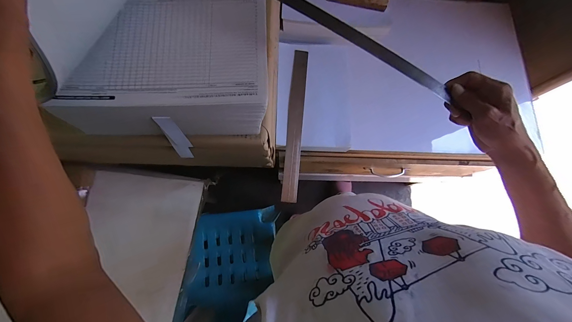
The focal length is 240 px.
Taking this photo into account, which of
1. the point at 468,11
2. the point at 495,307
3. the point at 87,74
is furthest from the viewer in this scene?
the point at 468,11

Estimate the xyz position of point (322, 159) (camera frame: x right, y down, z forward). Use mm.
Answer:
(120, -5, 793)

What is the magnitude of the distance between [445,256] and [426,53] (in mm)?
891

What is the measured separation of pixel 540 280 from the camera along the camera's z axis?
0.587 ft

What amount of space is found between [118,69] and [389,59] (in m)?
0.406

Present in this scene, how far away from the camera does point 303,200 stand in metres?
1.430

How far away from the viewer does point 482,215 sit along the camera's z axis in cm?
111.9

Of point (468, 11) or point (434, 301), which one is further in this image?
point (468, 11)

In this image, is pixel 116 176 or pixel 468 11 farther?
pixel 468 11

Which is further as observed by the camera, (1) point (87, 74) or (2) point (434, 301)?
(1) point (87, 74)

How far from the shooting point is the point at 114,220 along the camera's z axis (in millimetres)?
644

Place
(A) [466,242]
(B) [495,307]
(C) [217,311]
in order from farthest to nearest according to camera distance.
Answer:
1. (C) [217,311]
2. (A) [466,242]
3. (B) [495,307]

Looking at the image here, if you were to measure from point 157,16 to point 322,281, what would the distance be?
0.461 metres

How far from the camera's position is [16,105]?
22.2 cm

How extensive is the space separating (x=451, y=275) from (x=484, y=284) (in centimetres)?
2.1

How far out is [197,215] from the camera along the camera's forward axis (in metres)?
0.693

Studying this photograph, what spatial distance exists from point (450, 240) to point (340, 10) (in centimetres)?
71.0

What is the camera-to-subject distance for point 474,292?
17.8cm

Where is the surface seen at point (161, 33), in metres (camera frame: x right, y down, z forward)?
(-0.200, -0.205, 0.388)

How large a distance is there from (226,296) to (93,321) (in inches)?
33.32

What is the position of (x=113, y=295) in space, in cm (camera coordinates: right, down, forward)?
(-16.7, 13.1, 23.4)

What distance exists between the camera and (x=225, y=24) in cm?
39.5

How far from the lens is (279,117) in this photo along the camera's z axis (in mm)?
681
